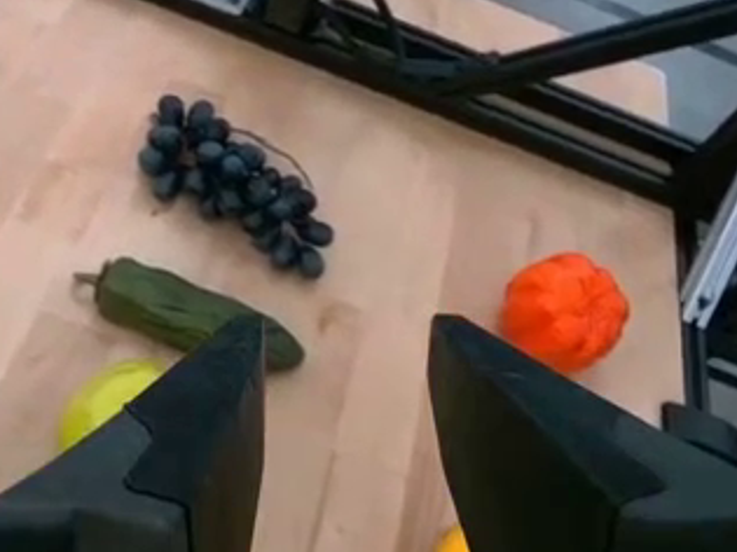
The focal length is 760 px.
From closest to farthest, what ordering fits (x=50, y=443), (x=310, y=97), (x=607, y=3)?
(x=50, y=443) < (x=310, y=97) < (x=607, y=3)

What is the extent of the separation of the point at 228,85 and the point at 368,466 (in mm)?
301

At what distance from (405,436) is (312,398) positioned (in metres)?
0.06

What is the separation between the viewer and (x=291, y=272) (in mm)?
500

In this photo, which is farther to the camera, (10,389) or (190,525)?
(10,389)

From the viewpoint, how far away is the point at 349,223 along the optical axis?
53.9 cm

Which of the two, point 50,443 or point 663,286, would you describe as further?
point 663,286

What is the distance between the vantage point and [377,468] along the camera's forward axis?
452 mm

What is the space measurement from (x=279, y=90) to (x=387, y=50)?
104 mm

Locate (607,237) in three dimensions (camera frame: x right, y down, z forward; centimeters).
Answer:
(18.5, -3.1, 62.1)

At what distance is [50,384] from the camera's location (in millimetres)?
407

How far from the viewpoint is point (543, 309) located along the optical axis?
492 mm

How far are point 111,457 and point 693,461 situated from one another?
0.05 metres

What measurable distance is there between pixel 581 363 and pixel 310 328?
174 millimetres

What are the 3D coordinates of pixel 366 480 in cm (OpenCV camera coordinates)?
(-0.3, 11.7, 44.6)

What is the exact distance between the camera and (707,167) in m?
0.63

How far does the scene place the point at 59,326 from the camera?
1.393 feet

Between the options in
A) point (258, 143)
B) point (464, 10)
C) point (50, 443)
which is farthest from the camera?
point (464, 10)

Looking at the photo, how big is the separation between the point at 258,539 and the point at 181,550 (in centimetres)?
37.0

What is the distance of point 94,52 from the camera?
0.54 meters

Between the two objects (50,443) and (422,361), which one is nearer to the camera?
(50,443)

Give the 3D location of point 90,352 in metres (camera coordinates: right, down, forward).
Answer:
(-0.161, 0.044, 0.424)

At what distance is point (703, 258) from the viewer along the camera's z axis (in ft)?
2.00
